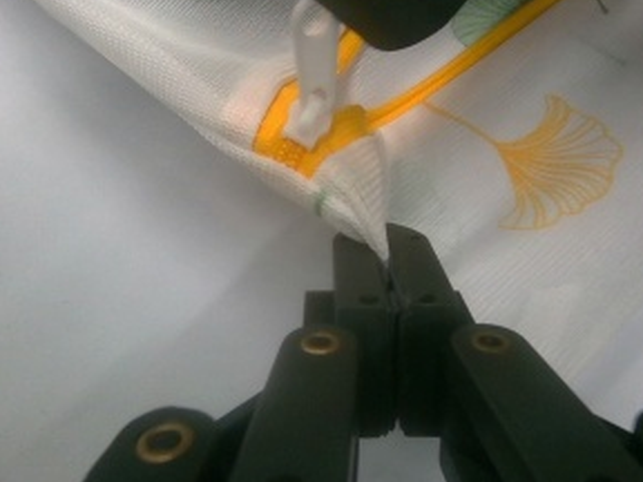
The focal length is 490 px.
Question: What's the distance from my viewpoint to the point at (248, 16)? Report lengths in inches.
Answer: 5.2 in

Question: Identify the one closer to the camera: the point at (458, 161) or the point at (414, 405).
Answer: The point at (414, 405)

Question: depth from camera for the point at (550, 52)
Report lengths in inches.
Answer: 6.0 in

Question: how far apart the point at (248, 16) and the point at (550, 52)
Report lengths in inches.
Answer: 3.8 in

